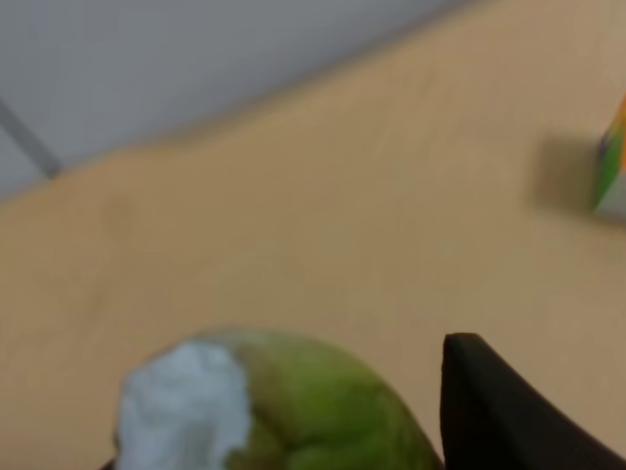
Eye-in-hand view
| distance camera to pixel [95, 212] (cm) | 41.2 |
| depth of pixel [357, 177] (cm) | 41.1 |
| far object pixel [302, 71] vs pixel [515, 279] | pixel [302, 71] |
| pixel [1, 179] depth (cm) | 43.3 |
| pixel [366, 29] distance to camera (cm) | 44.9 |
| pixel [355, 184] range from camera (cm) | 40.8 |
